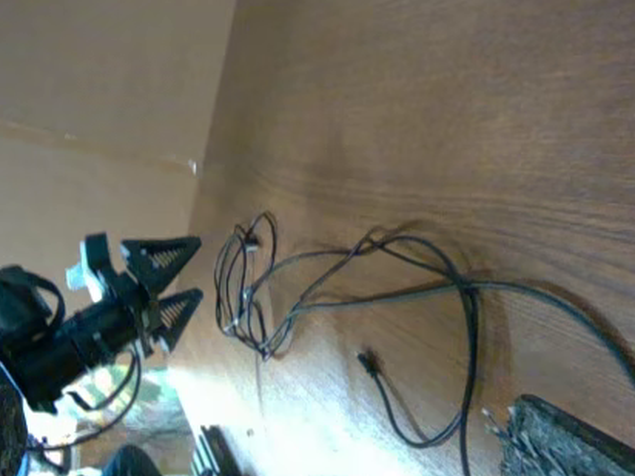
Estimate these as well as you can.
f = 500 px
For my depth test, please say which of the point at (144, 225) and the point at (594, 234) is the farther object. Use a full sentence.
Between the point at (144, 225) and the point at (594, 234), the one lying at greater depth is the point at (144, 225).
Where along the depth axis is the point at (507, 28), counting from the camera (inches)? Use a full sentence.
The camera is separated from the point at (507, 28) by 12.4 inches.
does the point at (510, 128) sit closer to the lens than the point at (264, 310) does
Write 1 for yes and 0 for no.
1
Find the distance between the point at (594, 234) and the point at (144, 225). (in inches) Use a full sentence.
The distance of the point at (594, 234) from the point at (144, 225) is about 30.7 inches.
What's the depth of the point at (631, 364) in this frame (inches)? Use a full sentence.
Seen from the camera, the point at (631, 364) lies at a depth of 8.8 inches.
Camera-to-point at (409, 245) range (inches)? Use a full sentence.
The camera sees the point at (409, 245) at a depth of 14.4 inches.
